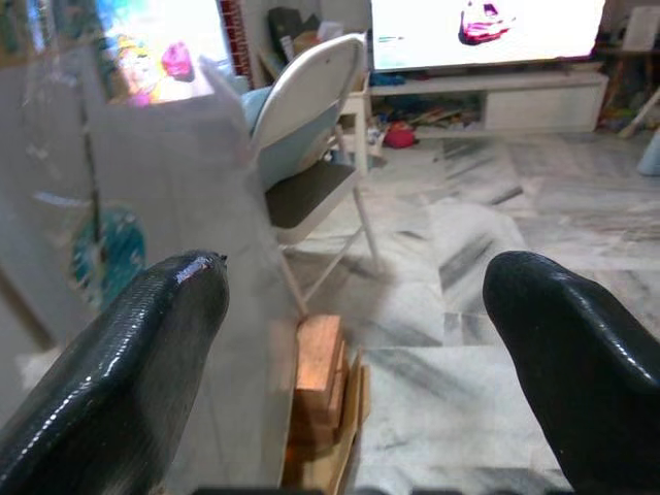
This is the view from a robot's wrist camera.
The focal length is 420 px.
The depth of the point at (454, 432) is 916 millimeters.
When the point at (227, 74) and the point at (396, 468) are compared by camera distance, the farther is the point at (396, 468).
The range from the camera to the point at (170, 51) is 414 millimeters.
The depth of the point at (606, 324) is 66 millimeters.
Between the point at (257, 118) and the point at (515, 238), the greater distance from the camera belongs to the point at (515, 238).
